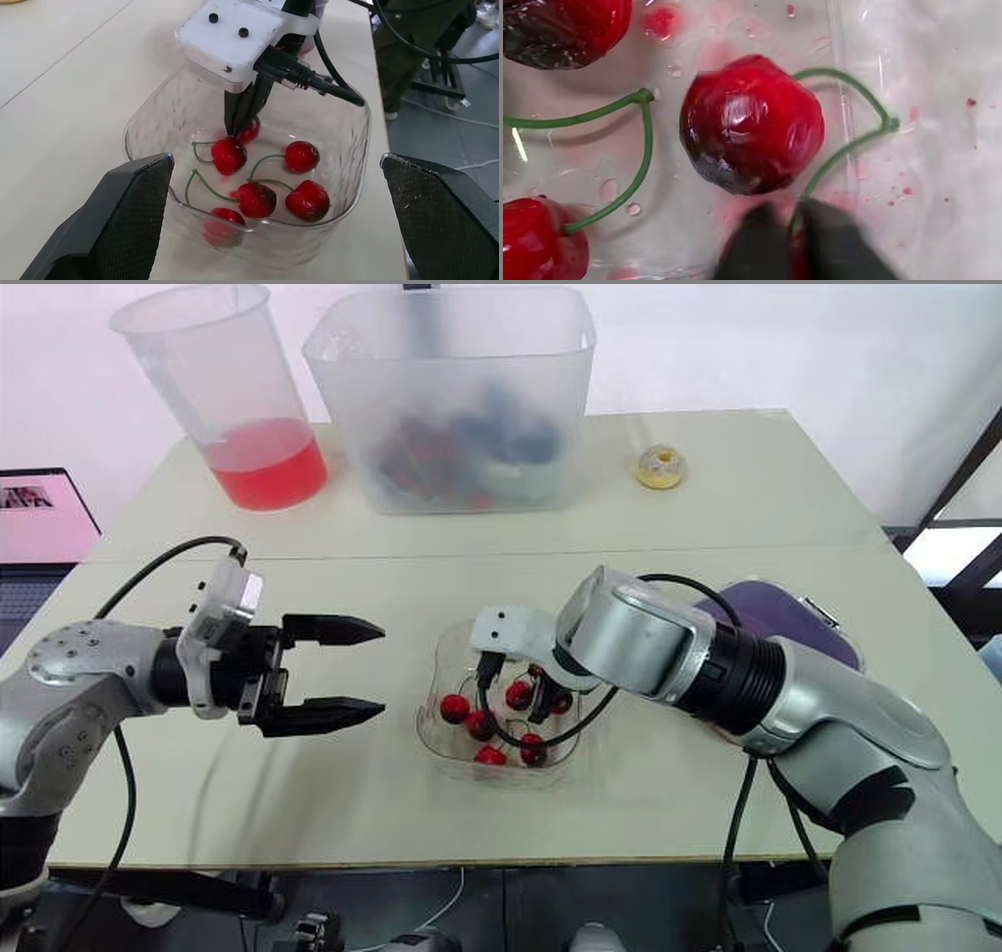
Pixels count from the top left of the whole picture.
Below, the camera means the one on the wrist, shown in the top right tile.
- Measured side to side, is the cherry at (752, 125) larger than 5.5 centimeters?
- Nope.
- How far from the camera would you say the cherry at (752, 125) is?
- Looking through the camera, the cherry at (752, 125) is about 8.7 centimeters away.
